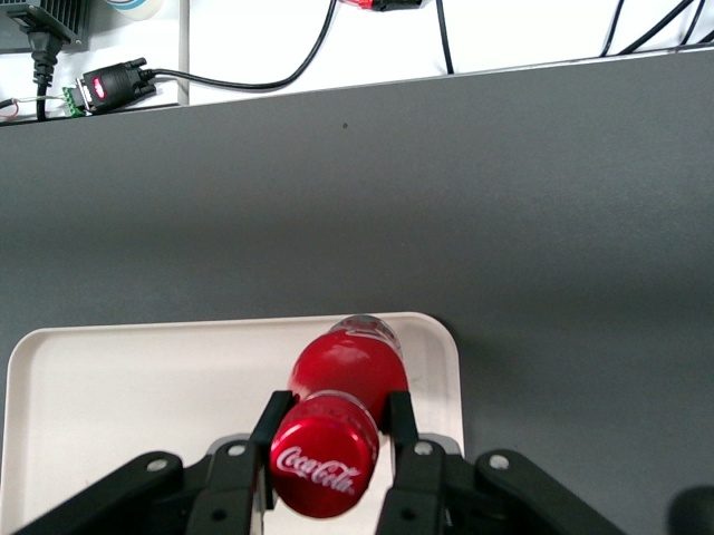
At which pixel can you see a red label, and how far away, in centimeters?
(348, 363), 15.6 centimeters

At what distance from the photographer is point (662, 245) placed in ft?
1.01

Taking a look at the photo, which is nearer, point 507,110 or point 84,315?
point 507,110

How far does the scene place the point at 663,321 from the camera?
0.30 metres

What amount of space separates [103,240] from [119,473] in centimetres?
33.7

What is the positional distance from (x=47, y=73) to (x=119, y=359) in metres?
0.27

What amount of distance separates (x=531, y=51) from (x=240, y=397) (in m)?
0.36

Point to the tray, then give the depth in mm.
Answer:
(134,380), 359 mm

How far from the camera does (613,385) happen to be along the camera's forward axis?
30.3 centimetres

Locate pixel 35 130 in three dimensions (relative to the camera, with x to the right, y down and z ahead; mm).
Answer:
(-310, -130, 404)

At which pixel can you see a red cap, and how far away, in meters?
(324, 468), 0.107 meters

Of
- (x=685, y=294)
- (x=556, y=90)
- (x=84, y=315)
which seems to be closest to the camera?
(x=685, y=294)

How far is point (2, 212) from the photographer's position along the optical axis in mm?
399

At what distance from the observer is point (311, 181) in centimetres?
35.6

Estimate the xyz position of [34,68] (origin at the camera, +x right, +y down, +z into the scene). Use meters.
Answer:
(-0.301, -0.183, 0.391)

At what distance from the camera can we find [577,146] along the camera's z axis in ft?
1.07

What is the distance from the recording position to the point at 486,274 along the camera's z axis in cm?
32.5

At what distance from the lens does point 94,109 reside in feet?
1.30

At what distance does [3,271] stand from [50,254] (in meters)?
0.05
